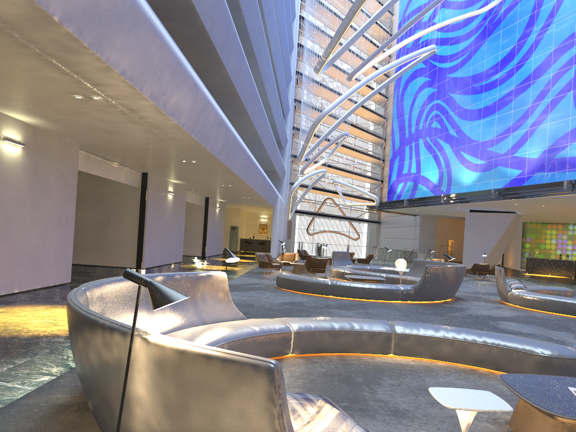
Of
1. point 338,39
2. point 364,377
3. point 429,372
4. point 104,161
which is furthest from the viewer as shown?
point 338,39

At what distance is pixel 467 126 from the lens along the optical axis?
32.4 meters

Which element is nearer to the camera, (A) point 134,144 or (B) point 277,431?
(B) point 277,431

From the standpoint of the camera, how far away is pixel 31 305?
8730 mm

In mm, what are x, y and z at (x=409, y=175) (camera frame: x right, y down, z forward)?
(9598, -4533, 39473)

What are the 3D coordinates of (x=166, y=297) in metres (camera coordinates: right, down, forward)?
(-0.55, 0.29, 2.24)

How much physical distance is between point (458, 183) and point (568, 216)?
739 cm

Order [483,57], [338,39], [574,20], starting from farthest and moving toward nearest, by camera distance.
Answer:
[483,57] → [574,20] → [338,39]

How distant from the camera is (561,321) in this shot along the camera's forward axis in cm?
1091

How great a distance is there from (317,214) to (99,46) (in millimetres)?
44864

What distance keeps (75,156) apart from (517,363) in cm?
1066

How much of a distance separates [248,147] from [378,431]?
2752 cm

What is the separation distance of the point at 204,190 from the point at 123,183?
22.8 ft

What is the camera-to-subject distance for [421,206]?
35.9 metres

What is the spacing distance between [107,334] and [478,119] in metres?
32.3

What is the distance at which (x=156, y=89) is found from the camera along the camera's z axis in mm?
7720

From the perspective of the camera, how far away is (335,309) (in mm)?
10548

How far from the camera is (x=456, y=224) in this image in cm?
5003

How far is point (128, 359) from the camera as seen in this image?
232cm

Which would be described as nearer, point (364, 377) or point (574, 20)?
point (364, 377)

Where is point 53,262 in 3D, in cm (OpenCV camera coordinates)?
(-538, 69, 1141)

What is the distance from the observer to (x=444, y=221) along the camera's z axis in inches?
1900

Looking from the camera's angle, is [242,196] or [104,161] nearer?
[104,161]
